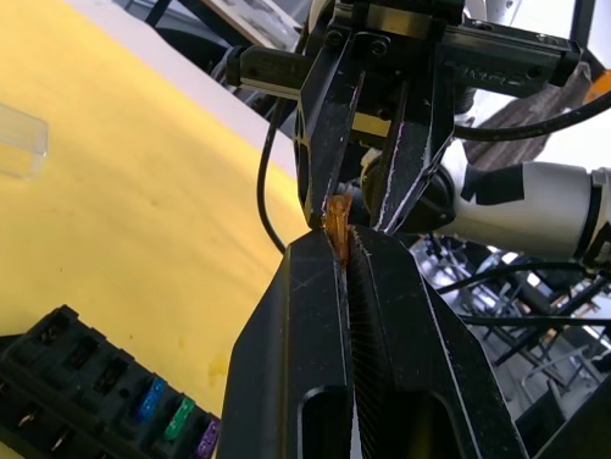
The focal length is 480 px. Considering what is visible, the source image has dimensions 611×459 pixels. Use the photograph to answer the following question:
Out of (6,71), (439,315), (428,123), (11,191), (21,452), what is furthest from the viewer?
(6,71)

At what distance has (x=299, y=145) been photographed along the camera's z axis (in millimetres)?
129

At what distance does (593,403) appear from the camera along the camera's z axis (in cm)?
28.3

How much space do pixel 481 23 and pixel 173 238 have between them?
24.8 centimetres

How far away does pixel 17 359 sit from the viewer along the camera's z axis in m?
0.169

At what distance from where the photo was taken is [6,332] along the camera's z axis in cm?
20.1

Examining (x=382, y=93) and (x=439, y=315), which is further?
(x=382, y=93)

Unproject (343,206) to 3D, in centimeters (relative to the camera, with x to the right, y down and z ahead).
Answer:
(0.8, -0.5, 10.0)

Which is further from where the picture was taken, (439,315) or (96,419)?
(96,419)

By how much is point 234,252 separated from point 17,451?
219mm

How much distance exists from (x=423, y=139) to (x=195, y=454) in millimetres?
146

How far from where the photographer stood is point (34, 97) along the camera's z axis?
34.2 cm

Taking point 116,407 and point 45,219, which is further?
point 45,219

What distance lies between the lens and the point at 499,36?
150 mm

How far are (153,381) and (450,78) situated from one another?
0.160 m

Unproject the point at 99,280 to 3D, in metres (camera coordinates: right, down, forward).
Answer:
(-0.112, 0.028, 0.257)

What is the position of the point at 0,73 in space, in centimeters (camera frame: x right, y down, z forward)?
(-22.2, -11.3, 33.3)

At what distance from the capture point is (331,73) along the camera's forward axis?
140 mm

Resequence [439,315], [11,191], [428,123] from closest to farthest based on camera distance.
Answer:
[439,315] < [428,123] < [11,191]

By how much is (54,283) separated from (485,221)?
0.856 ft

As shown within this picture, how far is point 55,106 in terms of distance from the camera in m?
0.351

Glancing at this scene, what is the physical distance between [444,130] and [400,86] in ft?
0.089

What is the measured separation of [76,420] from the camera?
0.174 m
